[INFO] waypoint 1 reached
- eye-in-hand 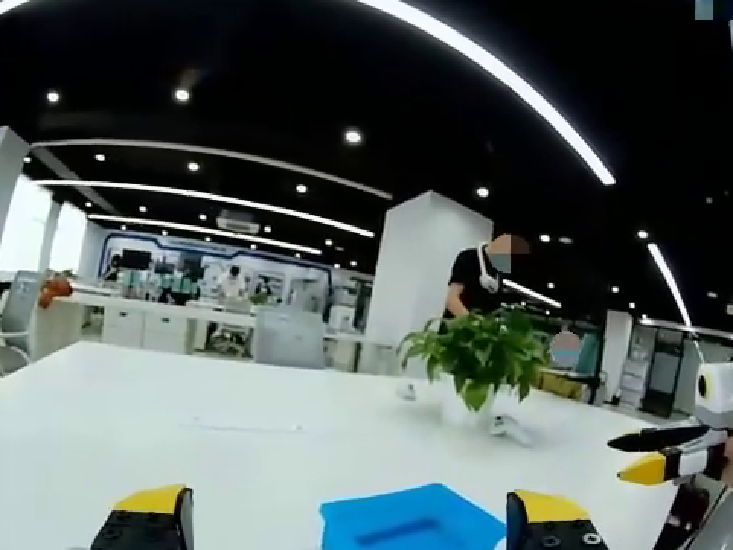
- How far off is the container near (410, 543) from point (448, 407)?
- 57.3 centimetres
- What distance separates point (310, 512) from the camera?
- 29.3 centimetres
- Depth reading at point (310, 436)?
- 52.9 centimetres
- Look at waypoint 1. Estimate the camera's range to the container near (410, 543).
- 25.6 centimetres
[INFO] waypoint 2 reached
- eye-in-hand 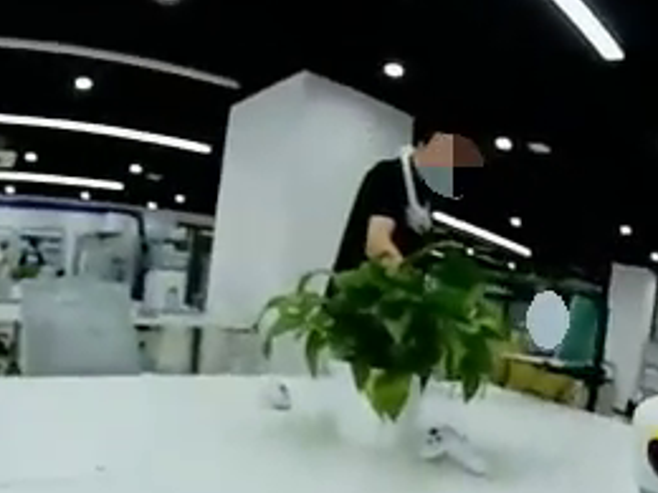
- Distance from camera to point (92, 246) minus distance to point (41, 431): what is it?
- 424.4 centimetres
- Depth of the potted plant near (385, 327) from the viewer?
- 75.6 centimetres
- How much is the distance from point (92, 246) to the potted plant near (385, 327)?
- 474.4 centimetres
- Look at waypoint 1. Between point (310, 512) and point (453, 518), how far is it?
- 17.2 centimetres
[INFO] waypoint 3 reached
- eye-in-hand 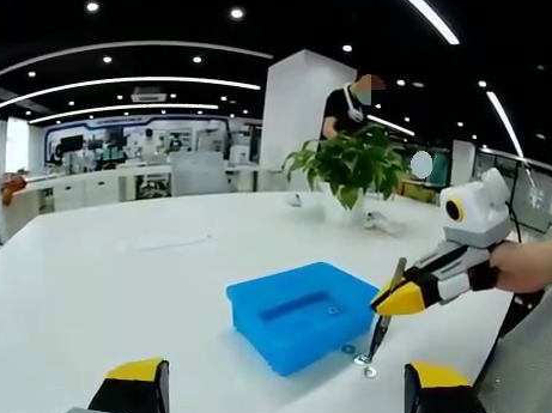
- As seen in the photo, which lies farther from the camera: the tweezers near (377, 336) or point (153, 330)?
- Point (153, 330)
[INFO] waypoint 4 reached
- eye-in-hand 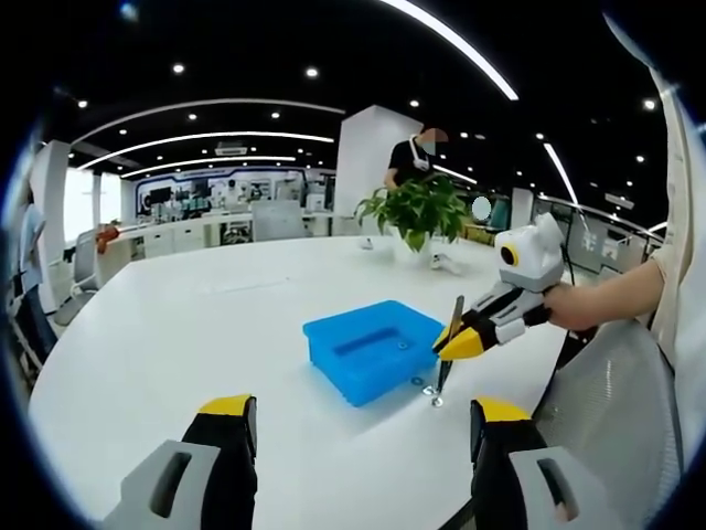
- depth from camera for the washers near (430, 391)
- 26.3 centimetres
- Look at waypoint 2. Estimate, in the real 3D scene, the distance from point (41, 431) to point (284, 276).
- 245.2 centimetres
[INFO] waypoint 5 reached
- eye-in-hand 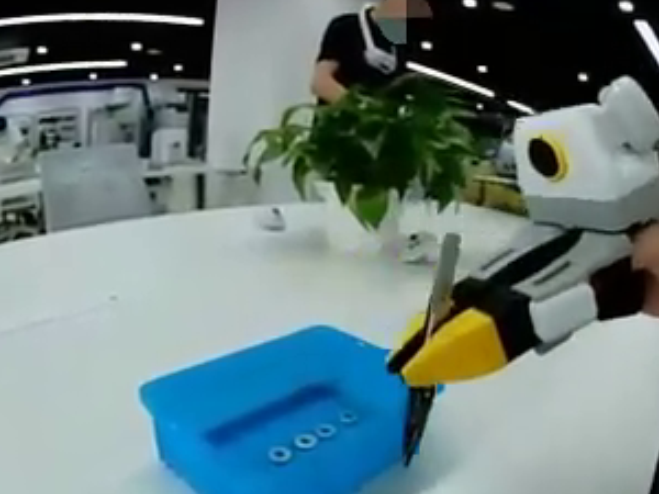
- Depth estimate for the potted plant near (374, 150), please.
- 67.6 centimetres
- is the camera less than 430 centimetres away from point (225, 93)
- Yes
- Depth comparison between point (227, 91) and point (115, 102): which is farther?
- Point (115, 102)
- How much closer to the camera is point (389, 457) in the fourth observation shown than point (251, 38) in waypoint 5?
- 288.2 centimetres
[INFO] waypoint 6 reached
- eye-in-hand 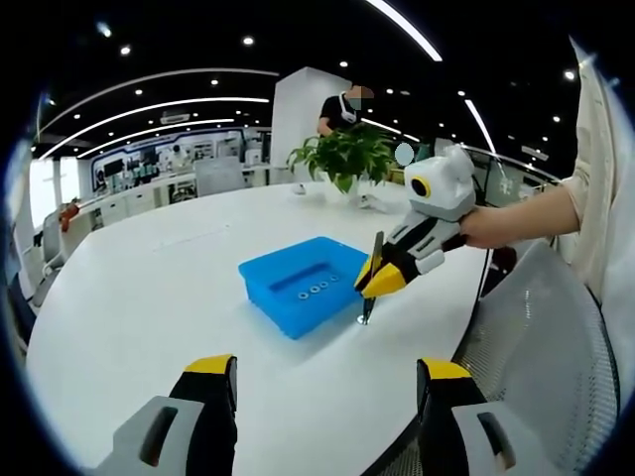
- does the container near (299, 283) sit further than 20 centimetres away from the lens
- Yes
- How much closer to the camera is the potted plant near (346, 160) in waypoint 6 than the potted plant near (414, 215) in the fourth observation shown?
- 10.1 centimetres
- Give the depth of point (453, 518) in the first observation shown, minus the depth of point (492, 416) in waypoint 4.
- 20.4 centimetres
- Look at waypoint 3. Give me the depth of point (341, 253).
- 56.1 centimetres
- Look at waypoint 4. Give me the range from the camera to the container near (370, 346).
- 34.4 centimetres
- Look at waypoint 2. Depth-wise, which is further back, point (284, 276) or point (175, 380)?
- Point (284, 276)
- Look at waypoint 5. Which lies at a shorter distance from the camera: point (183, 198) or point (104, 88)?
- Point (183, 198)
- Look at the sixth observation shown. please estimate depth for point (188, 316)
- 23.5 centimetres
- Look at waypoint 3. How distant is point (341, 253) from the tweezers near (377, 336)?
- 34.3 centimetres
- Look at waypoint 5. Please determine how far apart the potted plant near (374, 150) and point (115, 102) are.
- 487.8 centimetres
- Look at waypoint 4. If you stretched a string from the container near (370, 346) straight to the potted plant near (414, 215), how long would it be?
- 50.5 centimetres
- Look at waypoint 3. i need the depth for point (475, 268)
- 18.4 centimetres
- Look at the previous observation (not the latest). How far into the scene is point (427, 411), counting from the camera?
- 21.3 centimetres
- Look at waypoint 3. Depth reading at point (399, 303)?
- 20.5 centimetres
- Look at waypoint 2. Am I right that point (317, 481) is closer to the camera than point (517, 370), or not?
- Yes
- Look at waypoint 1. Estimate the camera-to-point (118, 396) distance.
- 45.9 centimetres
